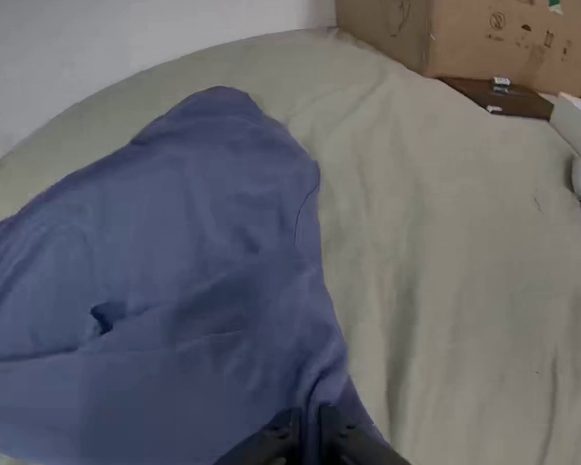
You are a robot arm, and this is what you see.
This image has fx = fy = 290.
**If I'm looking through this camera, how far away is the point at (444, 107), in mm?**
~373 mm

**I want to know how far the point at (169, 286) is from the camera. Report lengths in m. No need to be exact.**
~0.20 m

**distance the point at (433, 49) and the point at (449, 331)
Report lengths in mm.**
~513 mm

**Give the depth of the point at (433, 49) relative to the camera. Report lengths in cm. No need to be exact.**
~44 cm

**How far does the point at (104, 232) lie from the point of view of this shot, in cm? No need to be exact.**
~24 cm

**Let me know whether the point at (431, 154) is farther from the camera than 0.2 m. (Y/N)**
Y

